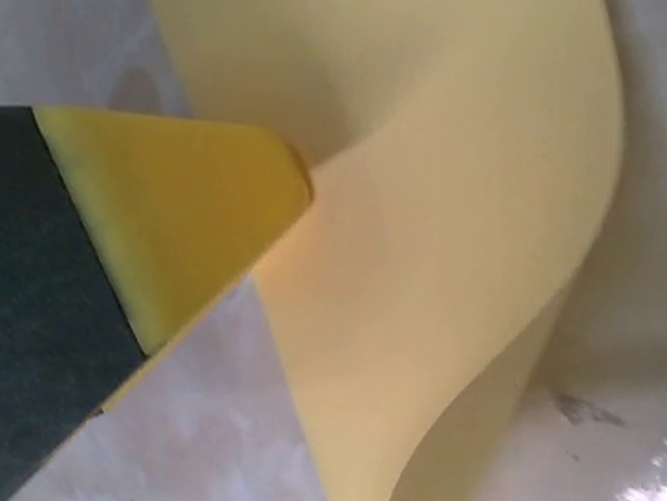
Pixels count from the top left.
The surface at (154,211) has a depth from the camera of 0.099 m.
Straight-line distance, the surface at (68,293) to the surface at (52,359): 0.008 m.
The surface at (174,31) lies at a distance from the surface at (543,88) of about 0.093 m.
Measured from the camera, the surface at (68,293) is 0.090 m away.
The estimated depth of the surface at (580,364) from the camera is 0.112 m.
